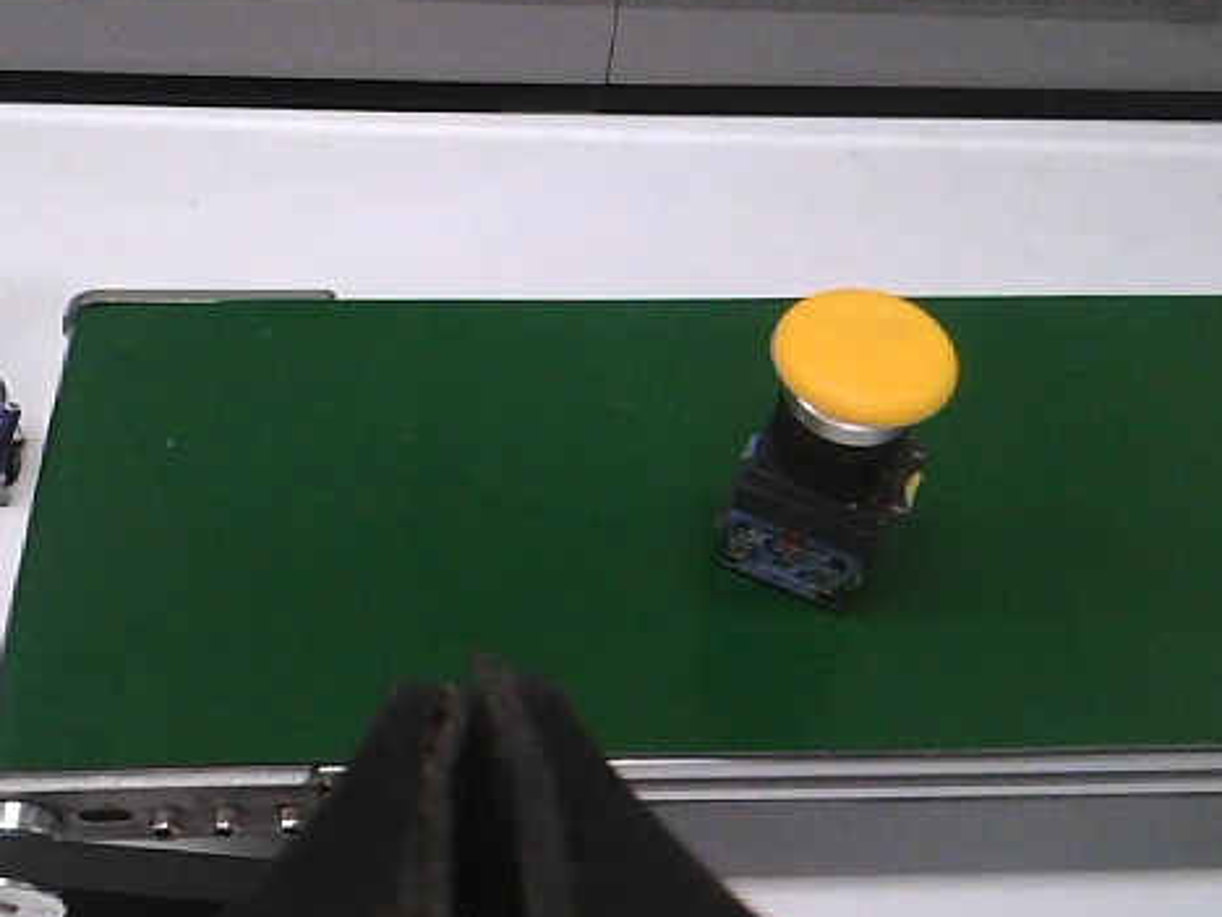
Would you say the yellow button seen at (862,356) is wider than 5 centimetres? No.
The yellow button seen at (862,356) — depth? 27.5 centimetres.
